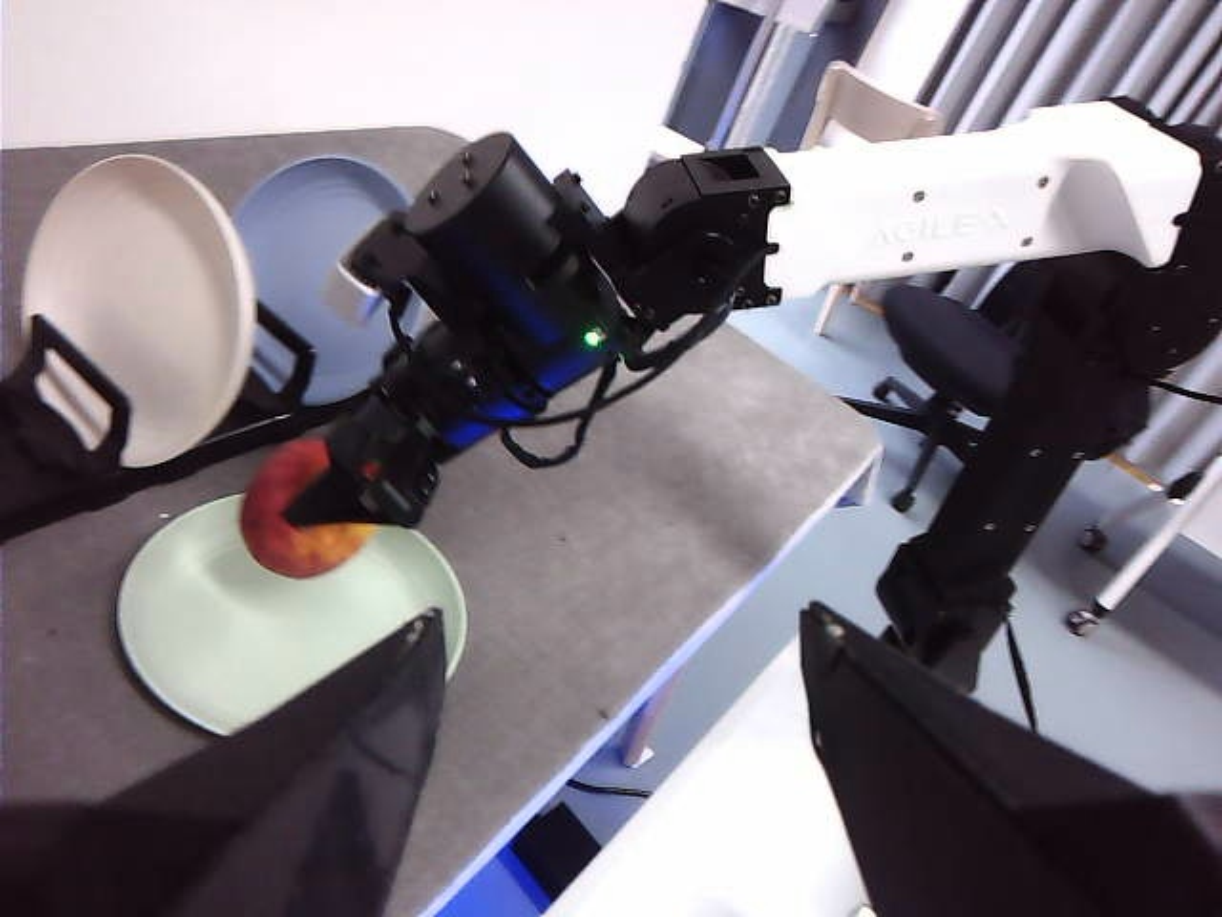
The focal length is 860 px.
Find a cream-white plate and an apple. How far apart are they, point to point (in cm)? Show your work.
Cream-white plate: at (226, 639), depth ≈ 52.4 cm
Apple: at (294, 553), depth ≈ 49.5 cm
Gap in the image plane ≈ 7.5 cm
Depth gap = 52.4 − 49.5 = 2.9 cm
Distance = √(gap in the image plane² + depth gap²) = √(7.5² + 2.9²) = 8.0 cm
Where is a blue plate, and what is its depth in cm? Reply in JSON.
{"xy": [312, 209], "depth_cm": 69.5}
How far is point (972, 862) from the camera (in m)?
0.083
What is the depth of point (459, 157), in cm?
40.0
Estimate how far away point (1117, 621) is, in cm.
248.7
